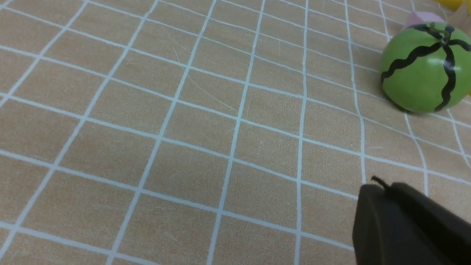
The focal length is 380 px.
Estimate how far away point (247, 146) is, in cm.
25.9
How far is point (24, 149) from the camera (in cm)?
21.3
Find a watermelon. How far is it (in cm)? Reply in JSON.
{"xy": [429, 63], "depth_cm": 29.5}
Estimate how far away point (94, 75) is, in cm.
26.4
